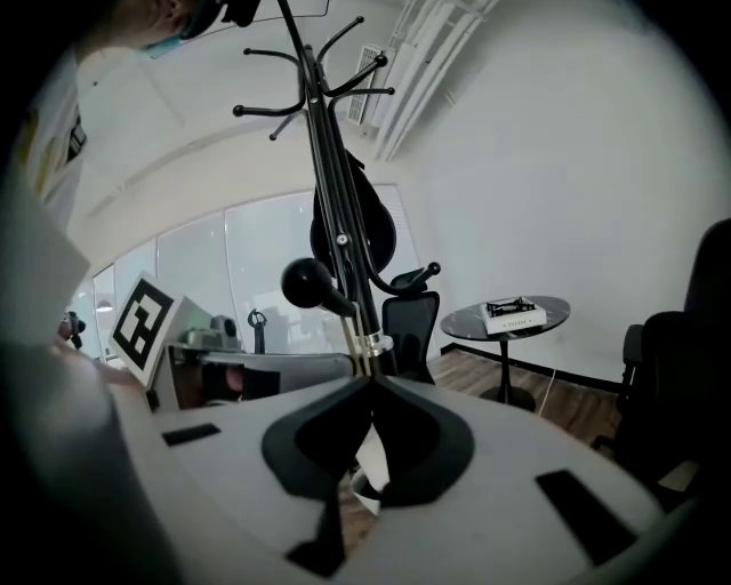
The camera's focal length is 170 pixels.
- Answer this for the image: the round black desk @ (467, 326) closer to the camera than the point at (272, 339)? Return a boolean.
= true
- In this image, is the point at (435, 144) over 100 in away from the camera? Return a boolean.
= false
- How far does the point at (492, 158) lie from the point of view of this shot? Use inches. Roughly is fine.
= 41
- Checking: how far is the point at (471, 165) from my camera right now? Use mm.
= 1273
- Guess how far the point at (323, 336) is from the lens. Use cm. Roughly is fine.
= 178
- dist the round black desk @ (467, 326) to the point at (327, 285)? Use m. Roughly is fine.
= 1.01
